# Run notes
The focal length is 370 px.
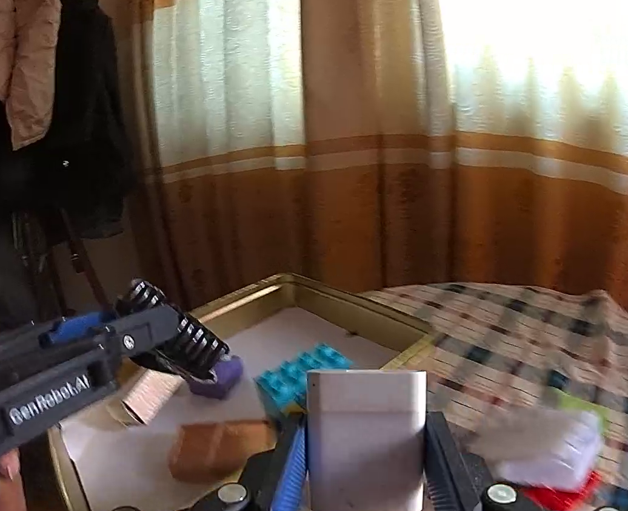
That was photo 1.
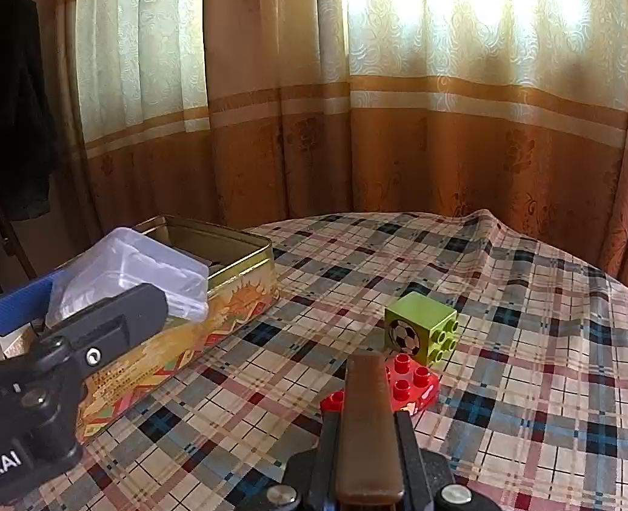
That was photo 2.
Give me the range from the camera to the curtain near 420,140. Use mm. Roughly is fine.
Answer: Estimated at 661 millimetres.
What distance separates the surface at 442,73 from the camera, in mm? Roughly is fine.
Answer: Maybe 564 millimetres.
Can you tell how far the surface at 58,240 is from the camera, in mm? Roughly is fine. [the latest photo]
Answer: I'd estimate 1519 millimetres.
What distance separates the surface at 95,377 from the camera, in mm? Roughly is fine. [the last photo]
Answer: Depth: 187 millimetres.
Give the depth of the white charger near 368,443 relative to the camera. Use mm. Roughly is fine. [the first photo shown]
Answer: Approximately 98 millimetres.
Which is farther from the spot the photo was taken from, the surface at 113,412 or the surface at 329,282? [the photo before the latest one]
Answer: Farther: the surface at 329,282
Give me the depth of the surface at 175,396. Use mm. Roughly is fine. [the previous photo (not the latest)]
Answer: 293 millimetres from the camera.
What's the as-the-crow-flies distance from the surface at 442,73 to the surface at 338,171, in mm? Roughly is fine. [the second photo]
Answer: 290 millimetres or so.
